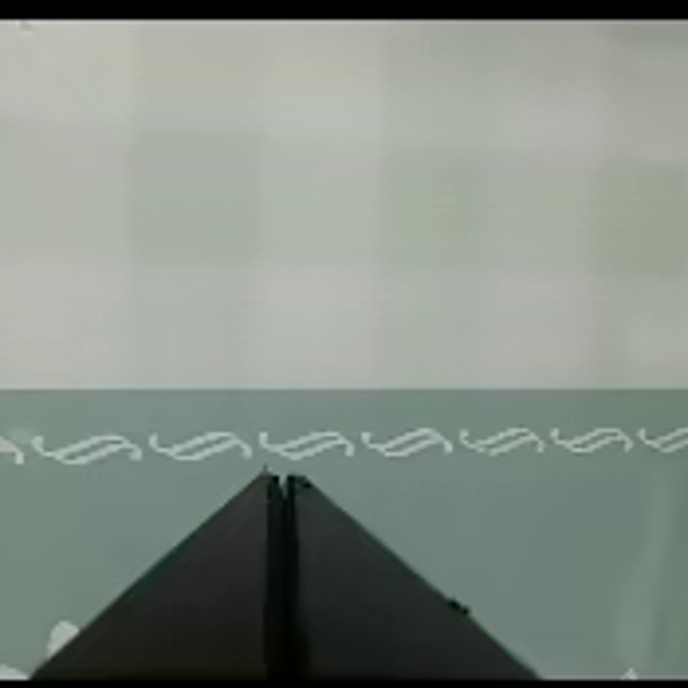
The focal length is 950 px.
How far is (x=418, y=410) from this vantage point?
0.311 meters

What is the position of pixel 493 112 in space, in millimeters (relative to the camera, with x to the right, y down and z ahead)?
(48, -74, 306)

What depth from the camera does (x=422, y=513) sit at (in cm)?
31.6

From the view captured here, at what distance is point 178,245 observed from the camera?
0.283 meters

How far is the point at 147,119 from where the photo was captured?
0.276 m

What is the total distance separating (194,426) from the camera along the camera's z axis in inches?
11.43

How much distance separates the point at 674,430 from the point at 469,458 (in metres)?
0.078

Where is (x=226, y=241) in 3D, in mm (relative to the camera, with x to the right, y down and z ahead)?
(-36, -31, 287)

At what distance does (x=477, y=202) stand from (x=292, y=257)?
2.51 inches

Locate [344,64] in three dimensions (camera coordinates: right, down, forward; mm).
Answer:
(0, -85, 291)

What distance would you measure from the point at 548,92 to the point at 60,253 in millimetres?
163

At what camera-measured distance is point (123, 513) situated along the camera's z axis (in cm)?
28.7

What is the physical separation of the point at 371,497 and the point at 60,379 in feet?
0.349

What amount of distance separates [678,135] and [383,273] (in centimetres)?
11.4

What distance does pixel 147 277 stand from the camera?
281mm

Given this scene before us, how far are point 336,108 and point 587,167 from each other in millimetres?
88

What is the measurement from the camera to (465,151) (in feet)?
1.001

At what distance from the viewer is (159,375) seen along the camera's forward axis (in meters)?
0.285
